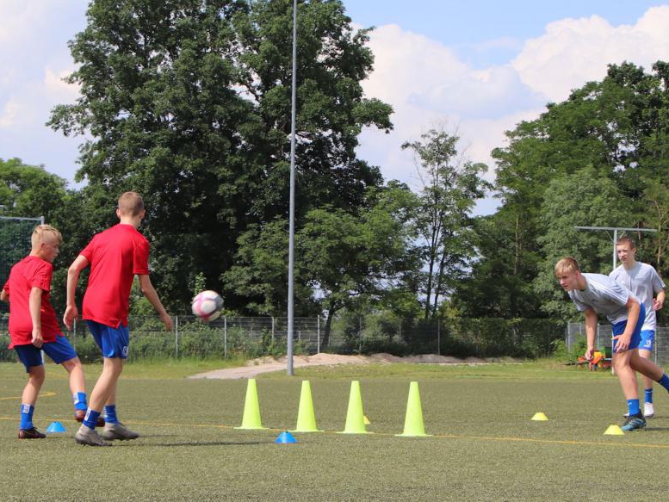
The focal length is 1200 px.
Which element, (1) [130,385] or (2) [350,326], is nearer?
(1) [130,385]

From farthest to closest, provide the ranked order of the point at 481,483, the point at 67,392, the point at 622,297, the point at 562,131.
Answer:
the point at 562,131
the point at 67,392
the point at 622,297
the point at 481,483

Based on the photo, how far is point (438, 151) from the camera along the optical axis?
2401 inches

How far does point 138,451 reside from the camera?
369 inches

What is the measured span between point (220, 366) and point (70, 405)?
28.6 meters

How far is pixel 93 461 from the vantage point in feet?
27.8

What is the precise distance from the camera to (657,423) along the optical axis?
1339cm

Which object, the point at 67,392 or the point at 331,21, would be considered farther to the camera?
the point at 331,21

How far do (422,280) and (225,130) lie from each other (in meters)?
12.2

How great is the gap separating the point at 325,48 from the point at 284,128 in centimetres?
474

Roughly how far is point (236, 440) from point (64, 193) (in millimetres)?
67671

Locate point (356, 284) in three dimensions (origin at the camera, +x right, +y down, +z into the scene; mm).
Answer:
(1020, 1530, 54773)

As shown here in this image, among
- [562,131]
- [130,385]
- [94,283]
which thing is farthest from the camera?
[562,131]

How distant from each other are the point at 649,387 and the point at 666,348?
34097 mm

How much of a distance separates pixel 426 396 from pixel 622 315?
8.28m

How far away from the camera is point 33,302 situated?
10.3 metres

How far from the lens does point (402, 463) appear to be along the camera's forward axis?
8.53 metres

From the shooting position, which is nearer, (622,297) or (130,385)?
(622,297)

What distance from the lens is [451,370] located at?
4158 cm

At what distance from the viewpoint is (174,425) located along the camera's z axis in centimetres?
1259

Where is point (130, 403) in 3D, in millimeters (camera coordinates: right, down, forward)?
(-2970, 2218, 17536)

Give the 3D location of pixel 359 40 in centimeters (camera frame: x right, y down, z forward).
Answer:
(121, -1026, 5846)

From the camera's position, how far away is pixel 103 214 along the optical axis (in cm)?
5456
